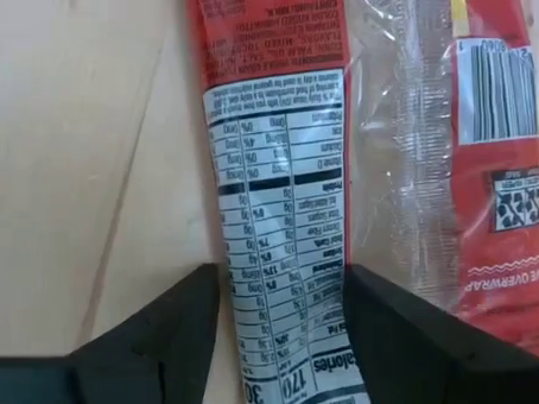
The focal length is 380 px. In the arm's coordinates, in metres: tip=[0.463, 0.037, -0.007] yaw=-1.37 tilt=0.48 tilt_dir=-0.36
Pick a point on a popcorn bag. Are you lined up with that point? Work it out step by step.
Popcorn bag: pixel (371, 94)
Spot straight below the gripper: (279, 280)
Offset right in the picture ≈ 0.019 m
Offset up in the picture ≈ 0.050 m
Picture right, in the arm's axes = (cos(yaw), sin(yaw)) = (cos(-1.37), sin(-1.37)) = (0.199, -0.980)
Picture up, in the arm's axes = (-sin(yaw), cos(yaw)) = (0.980, 0.199)
Move = offset right * picture right + offset up * picture up = 0.019 * (0.199, -0.980) + 0.050 * (0.980, 0.199) = (0.053, -0.009) m
Target = tip + move = (0.463, 0.037) + (0.053, -0.009) = (0.516, 0.028) m
Distance to move = sqrt(0.053^2 + (-0.009)^2) = 0.054 m
Lined up (within 0.02 m)? 0.054 >= 0.02, so no
